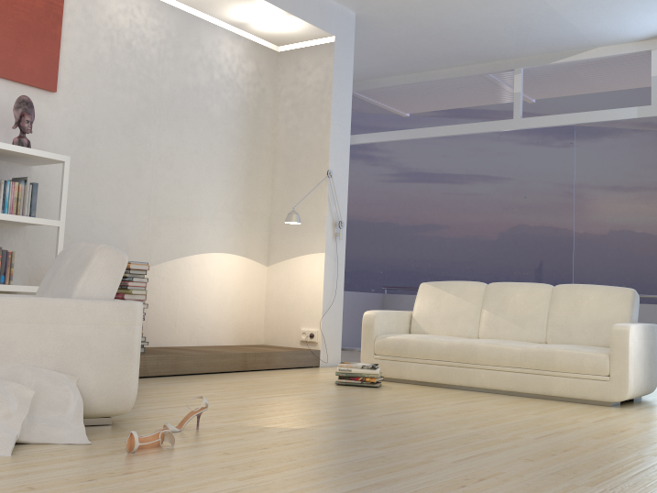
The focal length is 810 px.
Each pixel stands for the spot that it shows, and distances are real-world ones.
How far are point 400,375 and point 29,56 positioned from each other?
12.4ft

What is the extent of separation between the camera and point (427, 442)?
3.80 meters

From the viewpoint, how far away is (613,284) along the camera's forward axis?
347 inches

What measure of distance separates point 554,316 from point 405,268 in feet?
25.7

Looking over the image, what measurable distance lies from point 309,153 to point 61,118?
103 inches

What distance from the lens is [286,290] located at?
8047mm

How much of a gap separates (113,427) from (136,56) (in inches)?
156

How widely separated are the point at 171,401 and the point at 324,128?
3.91 metres

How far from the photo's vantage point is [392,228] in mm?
14350

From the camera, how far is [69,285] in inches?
150

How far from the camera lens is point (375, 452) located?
3.47 meters

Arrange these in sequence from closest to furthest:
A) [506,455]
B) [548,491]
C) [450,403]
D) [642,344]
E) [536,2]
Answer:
[548,491]
[506,455]
[450,403]
[642,344]
[536,2]

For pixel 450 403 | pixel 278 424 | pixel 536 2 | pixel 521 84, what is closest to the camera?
pixel 278 424

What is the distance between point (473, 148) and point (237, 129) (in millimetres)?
7587

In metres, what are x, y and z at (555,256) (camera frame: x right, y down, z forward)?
(4.03, 0.17, 14.57)

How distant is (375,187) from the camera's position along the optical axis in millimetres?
14368

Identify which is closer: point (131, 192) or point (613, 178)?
point (131, 192)

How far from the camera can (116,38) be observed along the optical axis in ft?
21.7

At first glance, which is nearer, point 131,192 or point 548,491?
point 548,491

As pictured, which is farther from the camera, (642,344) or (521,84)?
(521,84)

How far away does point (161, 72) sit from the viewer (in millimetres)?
7030

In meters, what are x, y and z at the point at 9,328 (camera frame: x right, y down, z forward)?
(-1.35, 0.35, 3.43)

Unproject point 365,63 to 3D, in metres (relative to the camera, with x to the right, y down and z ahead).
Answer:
(0.45, -2.27, 10.02)
